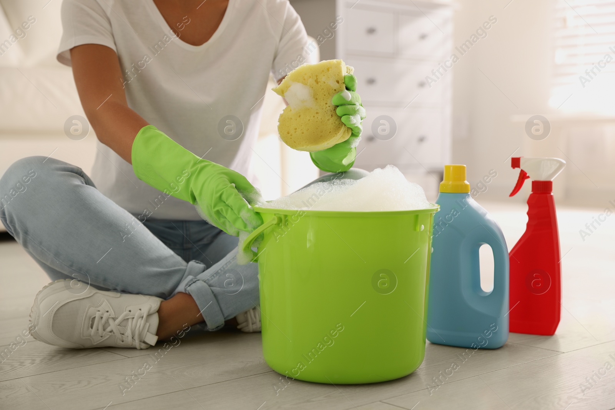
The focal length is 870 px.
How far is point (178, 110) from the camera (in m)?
1.68
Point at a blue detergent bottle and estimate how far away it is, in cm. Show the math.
Location: (462, 271)
Endpoints: (456, 165), (475, 349)
Size in pixels = sqrt((475 - 456)^2 + (349 - 165)^2) = 185 px
Actual size ≈ 30.3 cm
Distance = focal length * actual size / size in pixels = 870 * 30.3 / 185 = 142.5 cm
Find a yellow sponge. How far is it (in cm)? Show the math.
Location: (312, 106)
Endpoints: (305, 150), (321, 62)
Size in pixels = sqrt((321 - 305)^2 + (150 - 62)^2) = 89 px
Actual size ≈ 14.2 cm
Distance = focal length * actual size / size in pixels = 870 * 14.2 / 89 = 138.8 cm
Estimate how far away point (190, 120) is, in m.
1.69
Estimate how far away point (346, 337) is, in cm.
123.7
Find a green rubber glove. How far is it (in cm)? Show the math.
Location: (195, 181)
Endpoints: (133, 142), (261, 224)
Size in pixels = sqrt((261 - 133)^2 + (224 - 142)^2) = 152 px
Actual size ≈ 23.3 cm
Distance = focal length * actual size / size in pixels = 870 * 23.3 / 152 = 133.4 cm
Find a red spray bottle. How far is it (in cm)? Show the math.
Location: (537, 253)
Endpoints: (533, 334), (541, 158)
Size in pixels = sqrt((541 - 533)^2 + (334 - 158)^2) = 176 px
Actual size ≈ 30.3 cm
Distance = focal length * actual size / size in pixels = 870 * 30.3 / 176 = 149.8 cm
